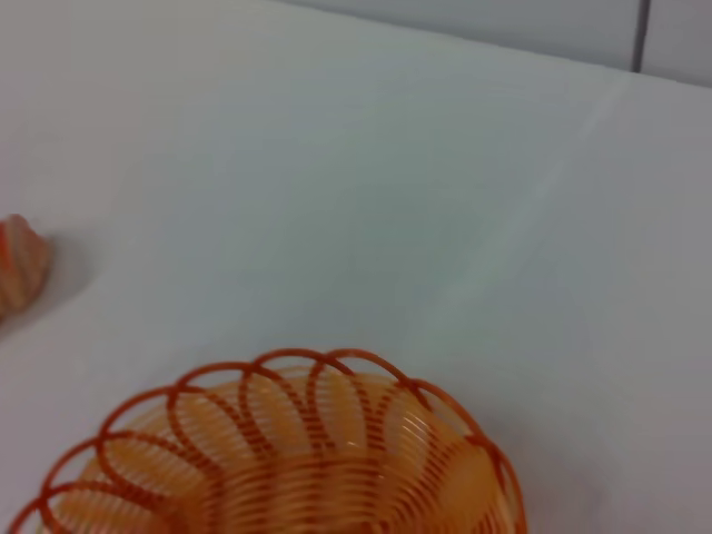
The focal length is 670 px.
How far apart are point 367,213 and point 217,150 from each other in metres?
0.121

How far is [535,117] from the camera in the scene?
15.50 inches

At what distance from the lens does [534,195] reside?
359 mm

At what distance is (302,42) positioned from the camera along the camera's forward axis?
48.7 cm

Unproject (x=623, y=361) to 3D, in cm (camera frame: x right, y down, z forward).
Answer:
(11.3, 4.0, 29.4)

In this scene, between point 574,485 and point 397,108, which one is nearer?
point 574,485

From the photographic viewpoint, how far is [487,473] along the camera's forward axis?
27.0 cm

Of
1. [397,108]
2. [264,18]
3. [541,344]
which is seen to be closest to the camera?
[541,344]

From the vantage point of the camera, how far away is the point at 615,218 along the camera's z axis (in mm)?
339

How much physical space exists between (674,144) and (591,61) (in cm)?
8.1

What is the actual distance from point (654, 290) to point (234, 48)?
1.125ft

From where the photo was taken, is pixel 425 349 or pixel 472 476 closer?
pixel 472 476

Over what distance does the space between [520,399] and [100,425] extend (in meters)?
0.198

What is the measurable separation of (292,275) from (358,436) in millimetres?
101

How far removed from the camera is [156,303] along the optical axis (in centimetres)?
36.9

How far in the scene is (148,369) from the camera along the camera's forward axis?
0.343 metres

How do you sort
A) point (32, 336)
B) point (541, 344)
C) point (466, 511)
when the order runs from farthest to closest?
point (32, 336) → point (541, 344) → point (466, 511)

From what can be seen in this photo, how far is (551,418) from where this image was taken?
0.286 meters

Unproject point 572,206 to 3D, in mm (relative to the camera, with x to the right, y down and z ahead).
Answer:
(108, -32, 350)

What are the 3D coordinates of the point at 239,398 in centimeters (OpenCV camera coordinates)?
(-5.8, 6.1, 31.8)

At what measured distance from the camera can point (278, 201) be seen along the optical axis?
0.395 metres

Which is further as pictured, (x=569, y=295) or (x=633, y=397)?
(x=569, y=295)

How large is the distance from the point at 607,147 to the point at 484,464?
19.3cm
